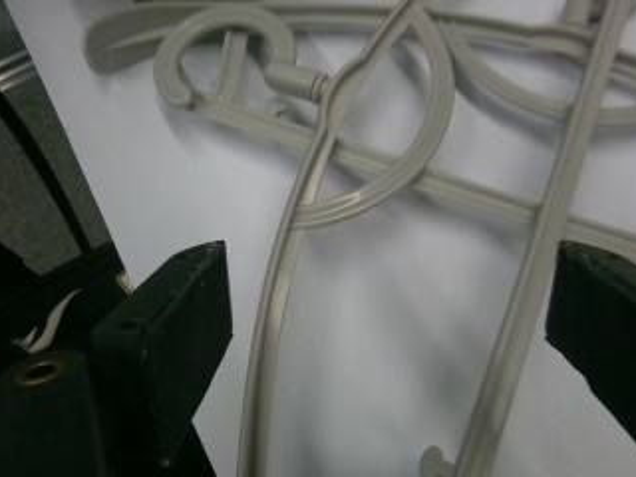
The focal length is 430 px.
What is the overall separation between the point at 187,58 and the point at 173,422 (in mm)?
199

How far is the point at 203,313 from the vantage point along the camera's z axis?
0.279 ft

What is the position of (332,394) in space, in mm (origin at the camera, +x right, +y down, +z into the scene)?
(6, 59, 163)

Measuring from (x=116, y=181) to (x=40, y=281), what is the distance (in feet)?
0.826

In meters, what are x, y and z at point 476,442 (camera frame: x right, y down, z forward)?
(0.051, 0.065, 0.135)

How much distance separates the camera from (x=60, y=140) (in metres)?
1.067

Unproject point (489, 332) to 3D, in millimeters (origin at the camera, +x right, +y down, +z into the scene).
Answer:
(67, 37, 164)

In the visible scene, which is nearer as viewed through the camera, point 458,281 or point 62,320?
point 458,281

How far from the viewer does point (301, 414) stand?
16.2 centimetres

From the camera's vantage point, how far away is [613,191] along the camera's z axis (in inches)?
6.99

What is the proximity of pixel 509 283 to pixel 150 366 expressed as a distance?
0.146 meters

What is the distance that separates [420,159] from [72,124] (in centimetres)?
17.1

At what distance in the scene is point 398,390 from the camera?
6.34 inches

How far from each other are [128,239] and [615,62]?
237 millimetres

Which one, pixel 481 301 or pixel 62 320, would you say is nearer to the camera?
pixel 481 301

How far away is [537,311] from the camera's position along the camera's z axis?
0.150 m

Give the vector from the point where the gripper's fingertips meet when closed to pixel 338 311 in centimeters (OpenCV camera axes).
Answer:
(-0.9, 2.3, 6.2)

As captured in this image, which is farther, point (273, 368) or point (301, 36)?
point (301, 36)

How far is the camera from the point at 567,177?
163 mm

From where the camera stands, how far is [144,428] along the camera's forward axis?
6.7 cm

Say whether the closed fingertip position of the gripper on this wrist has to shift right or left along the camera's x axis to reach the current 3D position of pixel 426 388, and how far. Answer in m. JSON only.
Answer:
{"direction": "right", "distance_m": 0.023}

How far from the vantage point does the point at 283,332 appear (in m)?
0.173

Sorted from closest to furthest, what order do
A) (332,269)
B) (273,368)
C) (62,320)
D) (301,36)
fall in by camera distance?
1. (273,368)
2. (332,269)
3. (301,36)
4. (62,320)

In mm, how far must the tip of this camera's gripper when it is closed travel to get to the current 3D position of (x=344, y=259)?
70

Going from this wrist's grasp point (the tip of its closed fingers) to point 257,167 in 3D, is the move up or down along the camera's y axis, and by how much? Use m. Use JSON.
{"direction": "up", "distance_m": 0.039}

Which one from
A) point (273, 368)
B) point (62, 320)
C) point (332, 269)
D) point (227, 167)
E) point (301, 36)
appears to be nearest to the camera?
point (273, 368)

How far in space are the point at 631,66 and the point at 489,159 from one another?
82 millimetres
